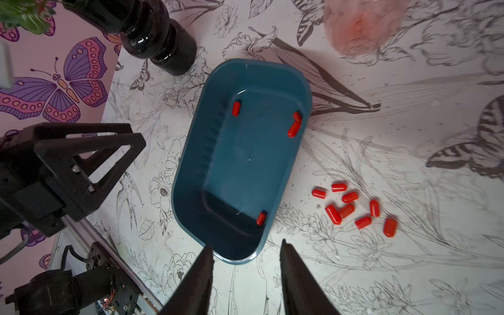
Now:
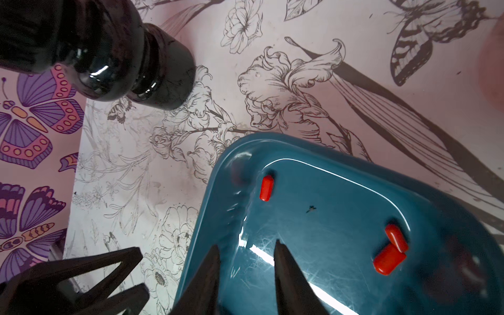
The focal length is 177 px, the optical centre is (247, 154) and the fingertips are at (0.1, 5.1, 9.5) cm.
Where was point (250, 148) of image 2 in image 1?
[227, 70]
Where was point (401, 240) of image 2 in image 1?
[299, 118]
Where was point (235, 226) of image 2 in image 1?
[217, 135]
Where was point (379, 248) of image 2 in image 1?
[291, 127]
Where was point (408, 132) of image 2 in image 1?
[304, 67]
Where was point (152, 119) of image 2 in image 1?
[164, 84]
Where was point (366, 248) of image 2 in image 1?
[285, 129]
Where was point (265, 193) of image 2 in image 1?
[235, 110]
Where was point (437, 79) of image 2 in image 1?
[315, 41]
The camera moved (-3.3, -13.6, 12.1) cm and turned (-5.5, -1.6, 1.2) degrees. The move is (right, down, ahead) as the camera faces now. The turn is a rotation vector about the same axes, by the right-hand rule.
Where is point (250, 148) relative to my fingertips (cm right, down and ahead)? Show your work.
In image 1: (227, 70)
Lens distortion: small, but non-square pixels can throw off triangulation
Estimated depth ≈ 13.9 cm
Right of the camera = (x − centre x) × depth ÷ focal length = (250 − 247) × 13.9 ÷ 177 = 0.2 cm
Down from the camera = (y − centre y) × depth ÷ focal length = (148 − 154) × 13.9 ÷ 177 = -0.5 cm
From the fingertips = (right, down, depth) − fingertips = (0.2, -0.5, 13.9) − (0.1, 5.1, 9.5) = (0.1, -5.6, 4.4) cm
Would the fingertips close on that exact spot? no
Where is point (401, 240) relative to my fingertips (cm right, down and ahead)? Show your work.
In image 1: (299, 118)
Lens distortion: small, but non-square pixels can throw off triangulation
Estimated depth ≈ 13.2 cm
Right of the camera ≈ 11.5 cm
Down from the camera ≈ 6.0 cm
From the fingertips = (right, down, depth) − fingertips = (11.5, 6.0, 13.2) − (0.1, 5.1, 9.5) = (11.4, 0.9, 3.7) cm
Would the fingertips close on that exact spot? no
